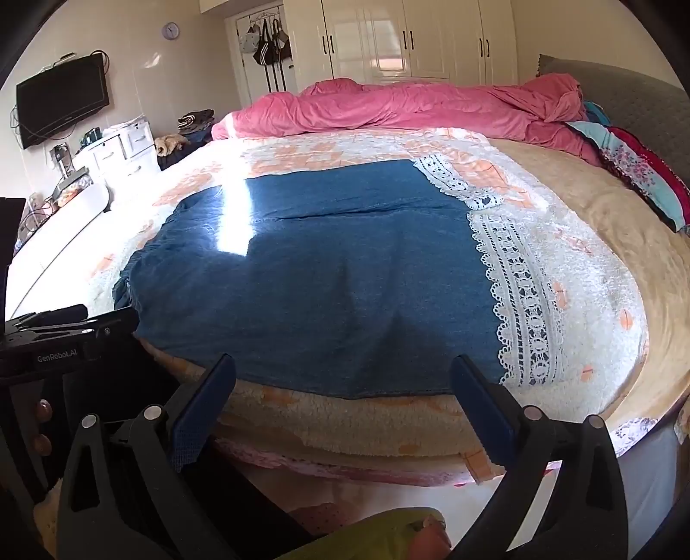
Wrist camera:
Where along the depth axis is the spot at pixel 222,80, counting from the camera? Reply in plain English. Along the camera's viewing axis, the spot at pixel 222,80 is 2258 mm out.
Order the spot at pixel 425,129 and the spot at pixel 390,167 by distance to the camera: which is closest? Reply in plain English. Comparing the spot at pixel 425,129 and the spot at pixel 390,167, the smaller distance from the camera belongs to the spot at pixel 390,167.
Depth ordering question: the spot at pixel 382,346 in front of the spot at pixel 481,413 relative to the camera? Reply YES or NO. NO.
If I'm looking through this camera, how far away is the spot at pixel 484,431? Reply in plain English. In this image, the depth of the spot at pixel 484,431 is roughly 71 mm.
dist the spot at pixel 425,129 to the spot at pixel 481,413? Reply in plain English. The distance separating the spot at pixel 425,129 and the spot at pixel 481,413 is roughly 799 mm.
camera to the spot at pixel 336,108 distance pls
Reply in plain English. The picture puts the spot at pixel 336,108 at a depth of 784 mm.
